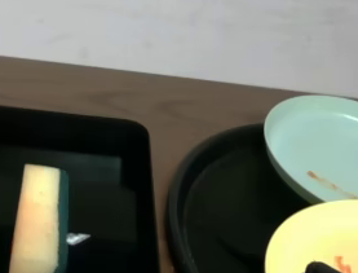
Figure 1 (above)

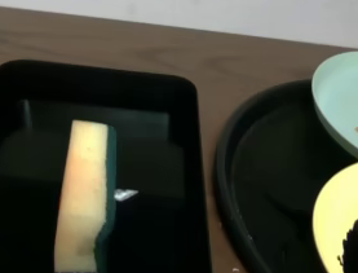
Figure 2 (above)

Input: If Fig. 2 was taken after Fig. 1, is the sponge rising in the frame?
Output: yes
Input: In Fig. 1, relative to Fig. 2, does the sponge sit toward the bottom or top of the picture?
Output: bottom
